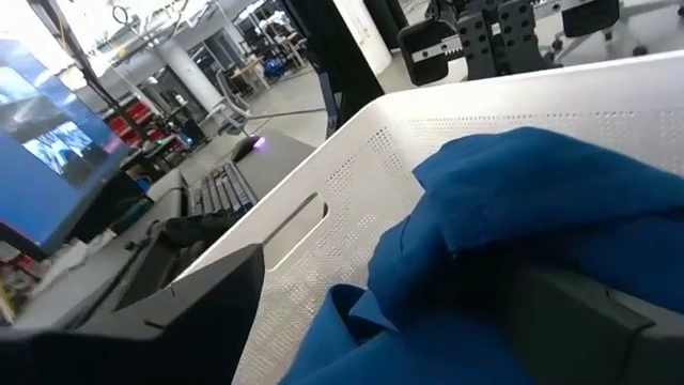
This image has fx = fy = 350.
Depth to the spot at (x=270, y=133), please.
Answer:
The camera is 108.6cm from the spot at (x=270, y=133).
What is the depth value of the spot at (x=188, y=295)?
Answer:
Estimated at 7.0cm.
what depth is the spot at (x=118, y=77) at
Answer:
Approximately 424.2cm.
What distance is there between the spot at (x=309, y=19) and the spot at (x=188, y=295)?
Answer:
The distance is about 29.9cm.
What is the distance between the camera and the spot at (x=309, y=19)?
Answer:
Maybe 31.0cm.
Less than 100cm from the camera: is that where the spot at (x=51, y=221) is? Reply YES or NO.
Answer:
YES
